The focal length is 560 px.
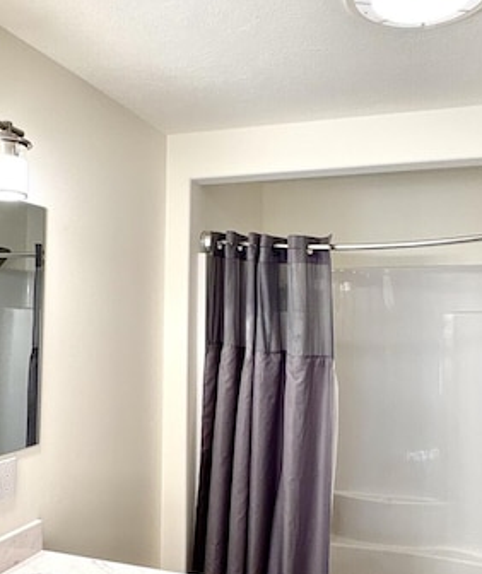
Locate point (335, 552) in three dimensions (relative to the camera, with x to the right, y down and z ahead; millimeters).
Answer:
(515, 1446, 2796)

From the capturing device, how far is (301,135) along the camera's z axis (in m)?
2.33

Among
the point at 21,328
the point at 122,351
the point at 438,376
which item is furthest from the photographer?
the point at 438,376

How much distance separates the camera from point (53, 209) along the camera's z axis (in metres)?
1.82

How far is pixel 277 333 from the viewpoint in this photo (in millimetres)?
2298

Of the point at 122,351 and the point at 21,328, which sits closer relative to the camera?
the point at 21,328

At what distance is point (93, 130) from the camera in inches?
80.6

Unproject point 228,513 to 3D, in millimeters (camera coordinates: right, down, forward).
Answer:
(-51, 951, 2200)

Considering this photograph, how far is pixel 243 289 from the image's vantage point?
237 cm

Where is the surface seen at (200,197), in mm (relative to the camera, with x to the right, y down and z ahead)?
(-167, -365, 2568)

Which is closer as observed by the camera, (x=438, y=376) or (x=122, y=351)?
(x=122, y=351)

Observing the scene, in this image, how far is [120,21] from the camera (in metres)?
1.67

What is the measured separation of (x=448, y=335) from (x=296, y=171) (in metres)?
1.21

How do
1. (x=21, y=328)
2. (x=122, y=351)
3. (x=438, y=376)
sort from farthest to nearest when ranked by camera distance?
1. (x=438, y=376)
2. (x=122, y=351)
3. (x=21, y=328)

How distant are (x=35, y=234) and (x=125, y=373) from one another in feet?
2.11

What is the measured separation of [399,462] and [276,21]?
7.11 ft

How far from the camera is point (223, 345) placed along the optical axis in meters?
2.34

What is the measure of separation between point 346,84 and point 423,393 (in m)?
1.62

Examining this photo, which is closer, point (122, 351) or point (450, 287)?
point (122, 351)

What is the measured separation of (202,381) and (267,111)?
1.09 m

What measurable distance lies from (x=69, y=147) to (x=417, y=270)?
179 centimetres

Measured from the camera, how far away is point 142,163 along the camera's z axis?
2.33 meters

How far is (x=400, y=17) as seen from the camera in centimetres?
156
